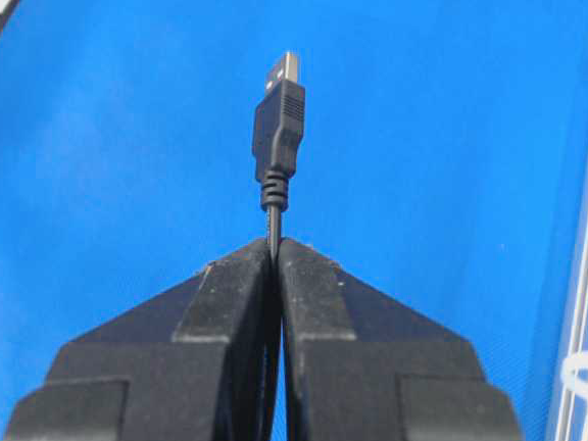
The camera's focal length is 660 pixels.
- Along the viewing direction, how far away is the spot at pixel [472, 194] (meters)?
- Approximately 0.272 m
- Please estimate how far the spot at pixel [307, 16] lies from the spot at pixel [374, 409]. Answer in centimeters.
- Approximately 26.3 cm
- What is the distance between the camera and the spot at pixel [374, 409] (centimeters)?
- Approximately 6.9 cm
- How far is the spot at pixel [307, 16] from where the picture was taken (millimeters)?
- Approximately 306 mm
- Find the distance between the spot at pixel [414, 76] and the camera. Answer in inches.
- Approximately 11.6 in
